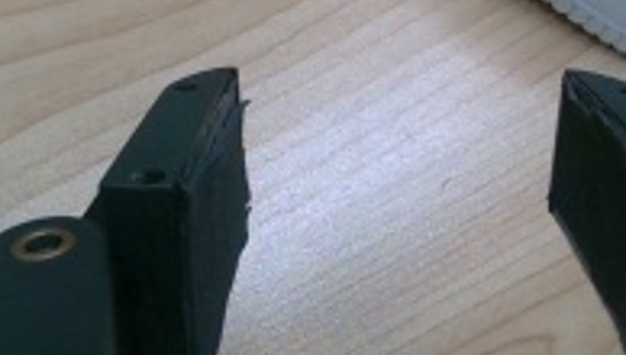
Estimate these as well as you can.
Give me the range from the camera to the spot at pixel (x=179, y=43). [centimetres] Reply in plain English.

Seen from the camera, the spot at pixel (x=179, y=43) lies at a depth of 17.1 cm.

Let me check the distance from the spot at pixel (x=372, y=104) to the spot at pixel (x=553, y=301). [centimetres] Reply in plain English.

The spot at pixel (x=372, y=104) and the spot at pixel (x=553, y=301) are 6.3 cm apart.

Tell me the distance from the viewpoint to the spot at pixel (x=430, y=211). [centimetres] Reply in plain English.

From the viewpoint of this photo, the spot at pixel (x=430, y=211) is 16.4 cm away.

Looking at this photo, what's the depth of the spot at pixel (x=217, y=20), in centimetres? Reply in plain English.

The spot at pixel (x=217, y=20) sits 17.6 cm from the camera.

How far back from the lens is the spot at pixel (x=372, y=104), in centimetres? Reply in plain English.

The estimated depth of the spot at pixel (x=372, y=104) from the camera is 17.4 cm.

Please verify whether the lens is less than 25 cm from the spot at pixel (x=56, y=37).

yes

